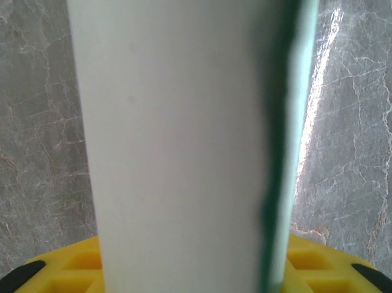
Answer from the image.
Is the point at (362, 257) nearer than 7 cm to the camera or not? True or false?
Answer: False
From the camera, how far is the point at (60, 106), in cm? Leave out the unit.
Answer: 14.4
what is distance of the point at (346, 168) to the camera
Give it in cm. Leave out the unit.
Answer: 16.0
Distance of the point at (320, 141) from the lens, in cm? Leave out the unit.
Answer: 15.5
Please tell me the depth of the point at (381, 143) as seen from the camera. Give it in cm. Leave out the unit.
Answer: 15.6
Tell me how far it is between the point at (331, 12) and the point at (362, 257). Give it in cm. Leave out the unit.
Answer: 17.0
